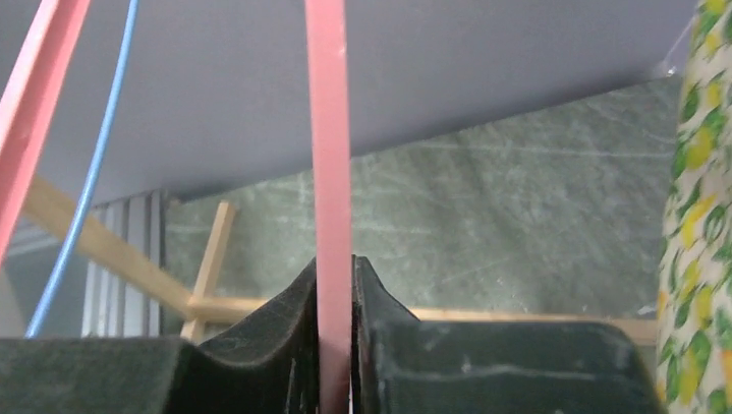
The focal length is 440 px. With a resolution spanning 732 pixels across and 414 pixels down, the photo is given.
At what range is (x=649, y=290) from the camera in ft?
1.474

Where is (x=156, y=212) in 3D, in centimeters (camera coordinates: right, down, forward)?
(-27.0, 0.7, 56.2)

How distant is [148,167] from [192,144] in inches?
2.72

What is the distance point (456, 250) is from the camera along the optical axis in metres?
0.493

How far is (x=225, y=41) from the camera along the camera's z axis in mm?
424

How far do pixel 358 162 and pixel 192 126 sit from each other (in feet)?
0.669

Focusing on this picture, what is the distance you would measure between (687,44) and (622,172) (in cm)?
21.2

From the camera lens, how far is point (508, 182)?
532mm

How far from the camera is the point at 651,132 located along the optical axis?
54.7 cm

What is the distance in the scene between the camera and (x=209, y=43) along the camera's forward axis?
16.58 inches

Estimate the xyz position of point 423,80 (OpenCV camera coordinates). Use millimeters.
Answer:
(67, -148, 521)

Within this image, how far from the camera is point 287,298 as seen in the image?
102mm

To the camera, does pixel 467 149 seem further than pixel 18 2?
Yes

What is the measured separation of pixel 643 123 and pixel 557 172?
136 mm

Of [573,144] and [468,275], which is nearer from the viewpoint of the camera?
[468,275]

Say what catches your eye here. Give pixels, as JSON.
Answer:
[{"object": "pink hanger", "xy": [329, 171]}]

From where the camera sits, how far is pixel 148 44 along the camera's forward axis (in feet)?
1.337

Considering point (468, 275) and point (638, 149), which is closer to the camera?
point (468, 275)
